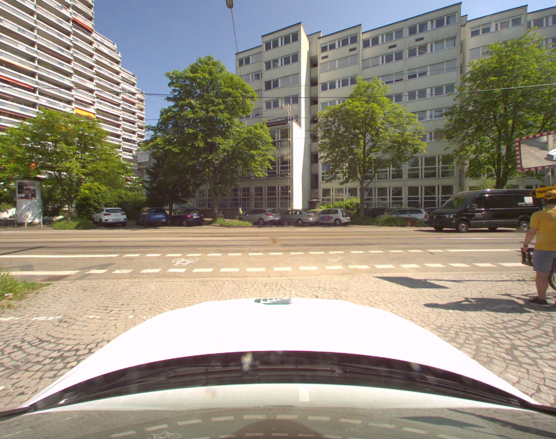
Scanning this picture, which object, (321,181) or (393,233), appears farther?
(321,181)

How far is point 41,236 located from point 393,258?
701 inches

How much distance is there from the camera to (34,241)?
10.7m

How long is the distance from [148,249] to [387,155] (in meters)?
17.8

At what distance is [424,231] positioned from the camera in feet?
48.4

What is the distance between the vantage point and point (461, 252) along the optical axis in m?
8.23

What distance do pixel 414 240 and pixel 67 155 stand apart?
995 inches

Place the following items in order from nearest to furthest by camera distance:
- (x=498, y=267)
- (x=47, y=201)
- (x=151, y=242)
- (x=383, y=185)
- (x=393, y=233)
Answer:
(x=498, y=267) → (x=151, y=242) → (x=393, y=233) → (x=47, y=201) → (x=383, y=185)

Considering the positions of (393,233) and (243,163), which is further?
(243,163)

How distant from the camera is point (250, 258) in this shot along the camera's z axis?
296 inches

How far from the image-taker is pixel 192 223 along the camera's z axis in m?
18.9

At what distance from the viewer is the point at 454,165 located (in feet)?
94.7

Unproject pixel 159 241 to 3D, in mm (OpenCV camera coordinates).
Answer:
(-5493, 1008, 10598)

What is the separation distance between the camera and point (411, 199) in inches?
1209

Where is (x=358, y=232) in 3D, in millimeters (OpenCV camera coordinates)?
(4866, 766, 14231)

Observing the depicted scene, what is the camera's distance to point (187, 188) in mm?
22646

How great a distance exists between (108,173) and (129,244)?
58.9ft

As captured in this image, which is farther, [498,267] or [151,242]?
[151,242]

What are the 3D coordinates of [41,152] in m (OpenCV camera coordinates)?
(-19.56, -5.45, 18.26)

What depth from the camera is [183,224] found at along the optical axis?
62.0ft

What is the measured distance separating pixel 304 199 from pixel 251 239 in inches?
865

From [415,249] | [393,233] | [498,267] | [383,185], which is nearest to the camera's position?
[498,267]

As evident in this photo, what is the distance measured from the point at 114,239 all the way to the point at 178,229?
551 centimetres
